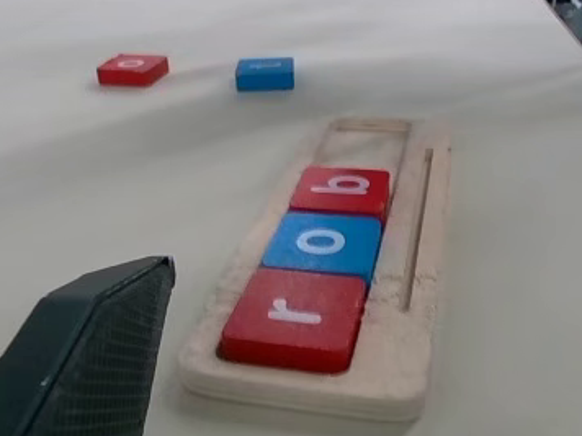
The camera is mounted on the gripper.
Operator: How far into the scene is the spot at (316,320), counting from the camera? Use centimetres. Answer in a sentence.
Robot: As far as I can tell, the spot at (316,320) is 13.9 centimetres from the camera.
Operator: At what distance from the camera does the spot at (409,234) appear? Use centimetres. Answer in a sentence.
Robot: Seen from the camera, the spot at (409,234) lies at a depth of 17.8 centimetres.
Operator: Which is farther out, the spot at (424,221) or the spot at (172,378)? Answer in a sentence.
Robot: Given the spot at (424,221) and the spot at (172,378), the farther one from the lens is the spot at (424,221).
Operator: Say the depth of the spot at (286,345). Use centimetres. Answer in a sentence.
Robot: Looking through the camera, the spot at (286,345) is about 13.2 centimetres away.
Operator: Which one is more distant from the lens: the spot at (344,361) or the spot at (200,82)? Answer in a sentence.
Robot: Comparing the spot at (200,82) and the spot at (344,361), the more distant object is the spot at (200,82).
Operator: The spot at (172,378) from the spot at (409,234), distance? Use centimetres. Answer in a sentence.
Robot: Between the spot at (172,378) and the spot at (409,234), the distance is 7.5 centimetres.
